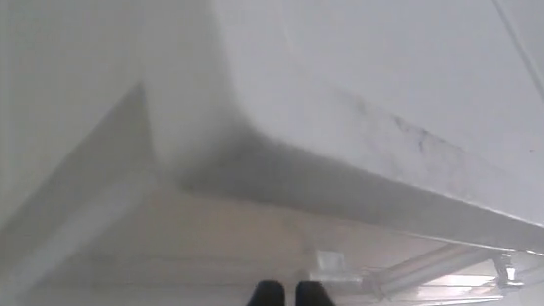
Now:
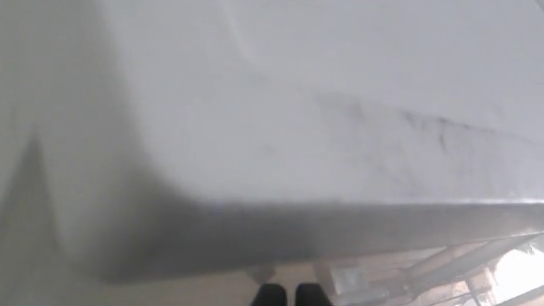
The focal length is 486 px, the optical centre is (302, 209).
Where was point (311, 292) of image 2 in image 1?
on the gripper
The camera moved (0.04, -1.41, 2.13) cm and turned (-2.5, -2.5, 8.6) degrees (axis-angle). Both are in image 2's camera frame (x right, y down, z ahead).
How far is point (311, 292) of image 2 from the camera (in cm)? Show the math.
Same point in image 1: it moves with the camera, so can't triangulate
Depth by eye ~ 10.9 cm
